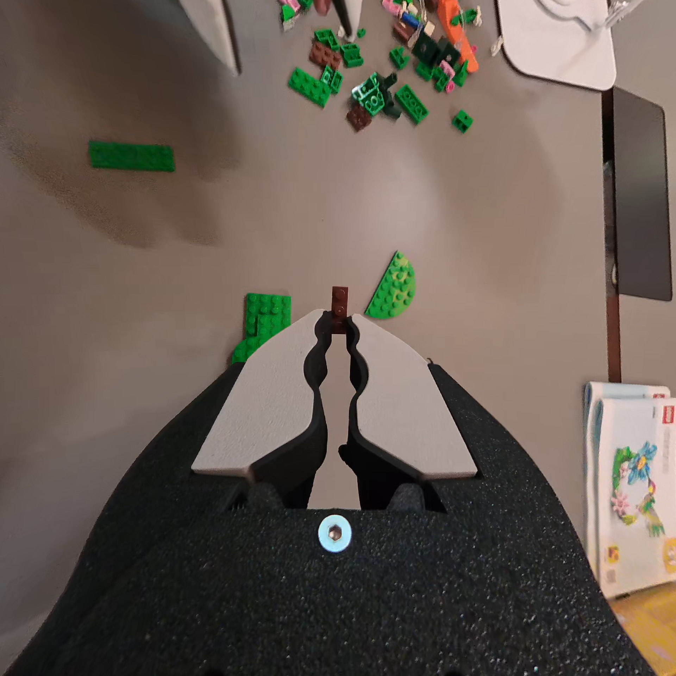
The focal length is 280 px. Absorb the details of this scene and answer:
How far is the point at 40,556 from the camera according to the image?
0.553 ft

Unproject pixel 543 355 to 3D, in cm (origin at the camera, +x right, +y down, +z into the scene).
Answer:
(20.7, 1.8, 28.5)

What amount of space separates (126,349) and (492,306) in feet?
0.994

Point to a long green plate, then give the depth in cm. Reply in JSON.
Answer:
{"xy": [132, 156], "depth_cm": 19.2}

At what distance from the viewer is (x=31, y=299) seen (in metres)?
0.175

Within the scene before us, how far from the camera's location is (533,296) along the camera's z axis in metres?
0.287

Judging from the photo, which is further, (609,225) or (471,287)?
(609,225)

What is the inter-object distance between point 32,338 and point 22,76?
6.61 inches

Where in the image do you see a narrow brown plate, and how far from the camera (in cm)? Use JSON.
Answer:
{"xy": [341, 301], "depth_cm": 14.1}

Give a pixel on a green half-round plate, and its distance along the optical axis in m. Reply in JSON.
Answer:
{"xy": [396, 288], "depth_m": 0.243}

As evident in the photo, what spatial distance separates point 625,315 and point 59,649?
1.528 feet

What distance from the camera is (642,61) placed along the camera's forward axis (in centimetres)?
35.9

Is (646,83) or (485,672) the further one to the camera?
(646,83)

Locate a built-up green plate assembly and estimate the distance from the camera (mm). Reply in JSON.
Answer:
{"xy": [268, 319], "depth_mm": 207}

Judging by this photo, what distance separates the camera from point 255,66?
223mm

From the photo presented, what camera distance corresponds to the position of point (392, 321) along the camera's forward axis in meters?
0.243

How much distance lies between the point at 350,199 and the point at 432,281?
0.330 feet

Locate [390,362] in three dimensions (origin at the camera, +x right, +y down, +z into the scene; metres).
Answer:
(0.018, 0.008, 0.095)

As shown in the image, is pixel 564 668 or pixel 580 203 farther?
pixel 580 203

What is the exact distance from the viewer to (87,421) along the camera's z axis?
17.9 centimetres

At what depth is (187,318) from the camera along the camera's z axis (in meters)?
0.199
